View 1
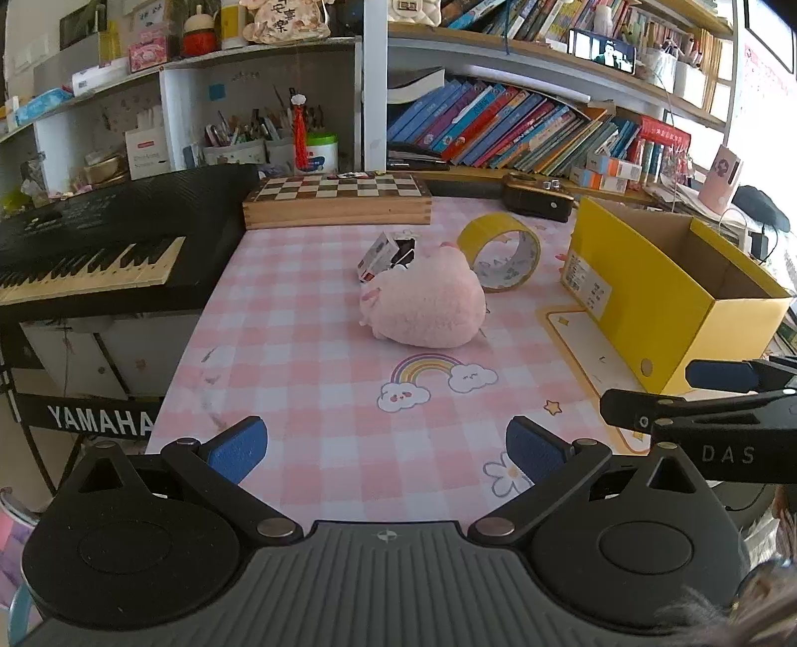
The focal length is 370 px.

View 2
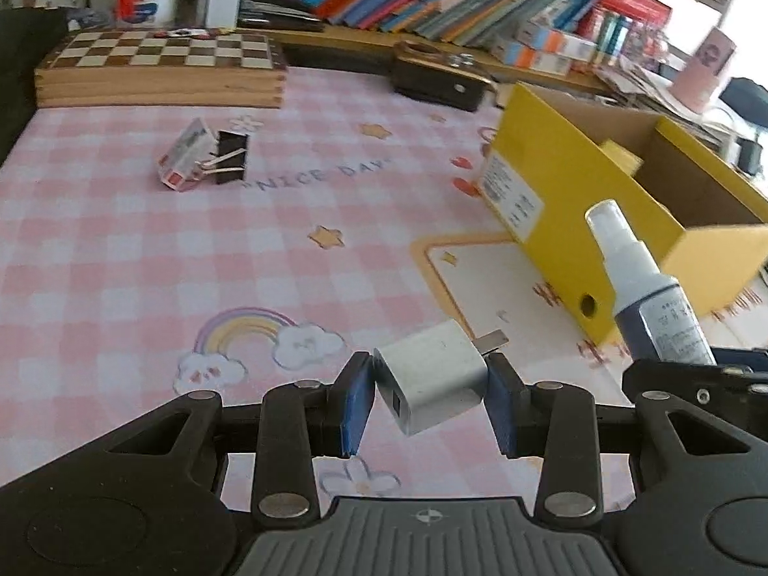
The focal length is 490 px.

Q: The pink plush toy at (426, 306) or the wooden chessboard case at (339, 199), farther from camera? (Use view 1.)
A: Checking the pink plush toy at (426, 306) against the wooden chessboard case at (339, 199), the farther from the camera turns out to be the wooden chessboard case.
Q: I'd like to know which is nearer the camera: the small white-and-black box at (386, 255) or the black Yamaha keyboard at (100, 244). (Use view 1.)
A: Comparing the small white-and-black box at (386, 255) and the black Yamaha keyboard at (100, 244), the smaller distance from the camera belongs to the small white-and-black box.
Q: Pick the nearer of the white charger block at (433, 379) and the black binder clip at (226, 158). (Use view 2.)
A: The white charger block at (433, 379) and the black binder clip at (226, 158) differ in depth, and the closer of them is the white charger block.
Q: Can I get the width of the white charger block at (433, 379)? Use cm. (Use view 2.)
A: Edge to edge, the white charger block at (433, 379) spans 3.2 cm.
